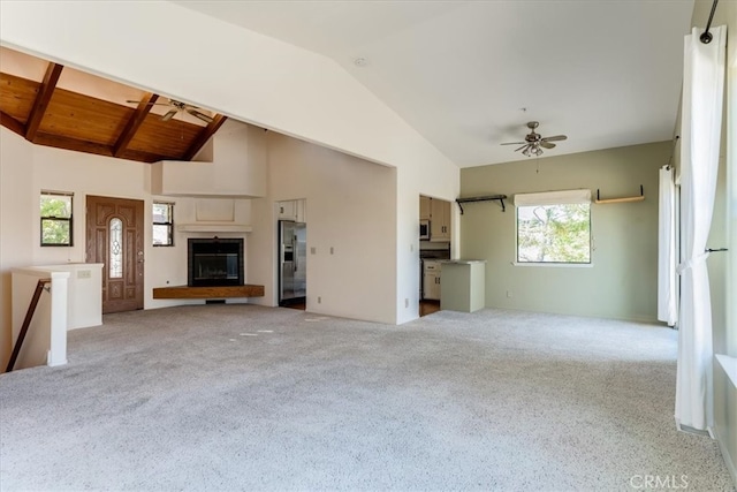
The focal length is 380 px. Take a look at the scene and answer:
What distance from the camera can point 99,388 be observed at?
325 centimetres

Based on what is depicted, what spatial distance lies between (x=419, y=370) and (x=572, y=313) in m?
4.18

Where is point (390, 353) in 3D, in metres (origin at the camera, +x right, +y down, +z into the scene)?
(0.26, 1.23, 4.33)

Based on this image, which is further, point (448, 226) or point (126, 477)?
point (448, 226)

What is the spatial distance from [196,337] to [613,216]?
6717mm

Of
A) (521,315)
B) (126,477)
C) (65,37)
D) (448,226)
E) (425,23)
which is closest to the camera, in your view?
(126,477)

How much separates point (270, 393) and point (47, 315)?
123 inches

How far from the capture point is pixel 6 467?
2.08m

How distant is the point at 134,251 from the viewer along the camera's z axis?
7.46 meters

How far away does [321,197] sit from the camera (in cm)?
693

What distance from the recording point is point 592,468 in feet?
6.83

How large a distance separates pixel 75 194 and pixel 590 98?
835 centimetres

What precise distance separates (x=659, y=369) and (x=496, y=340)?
1.68m

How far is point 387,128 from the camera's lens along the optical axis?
5.71 metres

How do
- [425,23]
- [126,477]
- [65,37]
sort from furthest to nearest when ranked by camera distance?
[425,23], [65,37], [126,477]

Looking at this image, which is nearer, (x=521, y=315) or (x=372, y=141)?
(x=372, y=141)

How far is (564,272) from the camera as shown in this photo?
6.67m

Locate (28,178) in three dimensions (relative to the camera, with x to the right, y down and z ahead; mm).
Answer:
(-5475, -1093, 6074)

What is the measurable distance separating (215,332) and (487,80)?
4992mm

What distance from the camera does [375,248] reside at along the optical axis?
6.15 metres

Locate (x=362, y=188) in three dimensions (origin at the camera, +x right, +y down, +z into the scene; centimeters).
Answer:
(-11, -97, 633)

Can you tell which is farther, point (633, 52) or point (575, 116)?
point (575, 116)

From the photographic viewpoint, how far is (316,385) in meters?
3.32
